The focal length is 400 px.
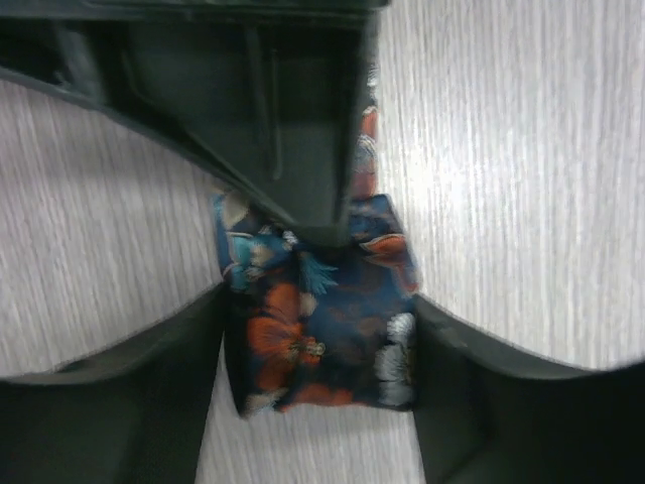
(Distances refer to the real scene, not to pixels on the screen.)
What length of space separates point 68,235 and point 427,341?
5.25 inches

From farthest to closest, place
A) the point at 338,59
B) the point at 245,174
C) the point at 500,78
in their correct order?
the point at 500,78, the point at 245,174, the point at 338,59

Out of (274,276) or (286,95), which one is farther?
(274,276)

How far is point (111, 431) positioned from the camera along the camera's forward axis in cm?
6.1

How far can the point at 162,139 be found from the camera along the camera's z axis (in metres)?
0.096

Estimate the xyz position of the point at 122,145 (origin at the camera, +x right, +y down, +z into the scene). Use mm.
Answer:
(-72, -35, 142)

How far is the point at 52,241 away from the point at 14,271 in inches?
0.77

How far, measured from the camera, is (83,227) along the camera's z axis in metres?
0.146

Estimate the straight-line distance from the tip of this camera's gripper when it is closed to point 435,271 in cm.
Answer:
4.8

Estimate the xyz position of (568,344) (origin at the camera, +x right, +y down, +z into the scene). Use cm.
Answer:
(10.1, 4.1, 16.1)

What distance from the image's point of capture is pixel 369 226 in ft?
0.416

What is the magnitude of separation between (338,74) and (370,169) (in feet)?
0.182

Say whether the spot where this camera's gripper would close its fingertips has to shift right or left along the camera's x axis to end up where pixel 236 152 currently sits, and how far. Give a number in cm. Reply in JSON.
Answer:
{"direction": "left", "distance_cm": 2.0}

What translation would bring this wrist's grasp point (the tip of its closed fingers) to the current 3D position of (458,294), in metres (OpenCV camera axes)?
(0.056, 0.002, 0.006)

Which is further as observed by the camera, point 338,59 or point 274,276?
point 274,276

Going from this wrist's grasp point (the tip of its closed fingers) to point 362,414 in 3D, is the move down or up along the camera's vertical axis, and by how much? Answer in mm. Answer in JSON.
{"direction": "down", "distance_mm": 52}

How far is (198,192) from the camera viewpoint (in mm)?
145

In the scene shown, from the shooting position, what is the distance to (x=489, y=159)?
0.147 metres

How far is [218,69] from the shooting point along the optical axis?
8.8 cm

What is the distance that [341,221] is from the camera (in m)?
0.121

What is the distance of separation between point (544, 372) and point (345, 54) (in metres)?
0.071

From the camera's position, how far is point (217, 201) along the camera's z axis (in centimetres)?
14.3

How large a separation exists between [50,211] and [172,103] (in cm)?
8.6

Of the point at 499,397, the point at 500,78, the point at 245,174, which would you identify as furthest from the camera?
the point at 500,78

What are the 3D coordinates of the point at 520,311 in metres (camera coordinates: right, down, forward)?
(0.079, 0.027, 0.158)

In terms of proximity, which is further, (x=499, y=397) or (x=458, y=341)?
(x=458, y=341)

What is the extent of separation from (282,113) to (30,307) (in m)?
0.130
